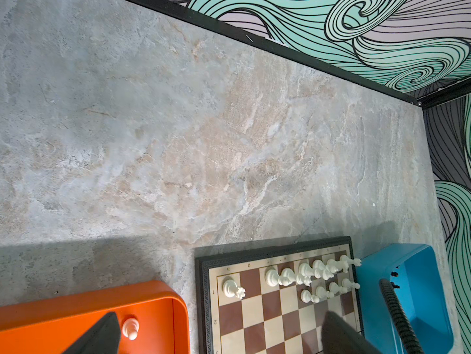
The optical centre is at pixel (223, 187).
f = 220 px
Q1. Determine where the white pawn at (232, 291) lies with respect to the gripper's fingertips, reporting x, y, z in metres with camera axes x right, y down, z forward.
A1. (0.014, 0.051, 0.157)

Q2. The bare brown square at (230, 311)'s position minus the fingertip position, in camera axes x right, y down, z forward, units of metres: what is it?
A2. (0.012, 0.078, 0.169)

